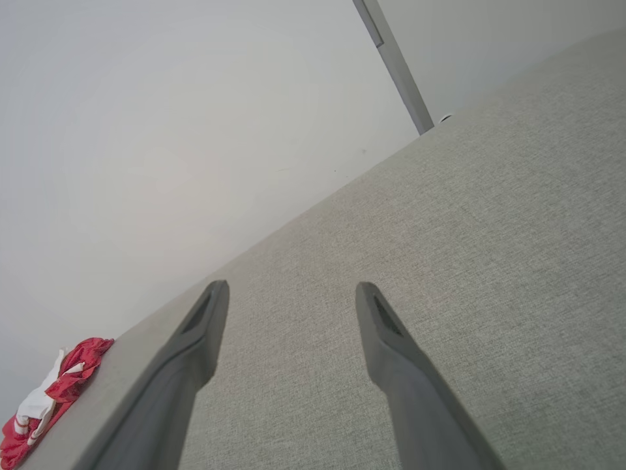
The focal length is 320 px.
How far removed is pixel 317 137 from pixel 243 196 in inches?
7.42

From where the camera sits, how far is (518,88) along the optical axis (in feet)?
1.181

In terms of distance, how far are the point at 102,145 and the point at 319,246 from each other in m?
0.478

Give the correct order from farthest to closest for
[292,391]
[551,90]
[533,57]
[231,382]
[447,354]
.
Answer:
1. [533,57]
2. [551,90]
3. [231,382]
4. [292,391]
5. [447,354]

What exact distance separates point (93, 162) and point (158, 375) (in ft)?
2.127

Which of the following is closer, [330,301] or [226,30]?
[330,301]

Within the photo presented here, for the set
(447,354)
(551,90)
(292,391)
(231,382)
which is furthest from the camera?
(551,90)

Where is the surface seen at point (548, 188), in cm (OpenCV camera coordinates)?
(16.5, -3.2, 23.2)

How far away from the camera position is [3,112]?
0.499m

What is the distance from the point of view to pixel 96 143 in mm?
549

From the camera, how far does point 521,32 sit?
53.8cm

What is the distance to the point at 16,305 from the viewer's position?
0.713 meters

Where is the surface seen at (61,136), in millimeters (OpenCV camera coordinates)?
(-452, -178, 531)

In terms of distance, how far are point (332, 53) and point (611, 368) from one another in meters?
0.528

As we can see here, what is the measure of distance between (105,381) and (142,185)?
0.357 metres

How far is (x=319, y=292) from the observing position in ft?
0.949

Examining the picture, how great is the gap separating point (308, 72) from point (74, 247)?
23.98 inches

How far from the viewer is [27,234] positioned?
2.041 feet

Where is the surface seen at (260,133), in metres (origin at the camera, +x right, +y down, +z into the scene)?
(-0.097, -0.187, 0.584)

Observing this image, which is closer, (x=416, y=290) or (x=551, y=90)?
(x=416, y=290)

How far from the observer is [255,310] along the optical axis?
32.6 cm

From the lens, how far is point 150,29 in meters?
0.466

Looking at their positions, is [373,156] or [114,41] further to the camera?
[373,156]
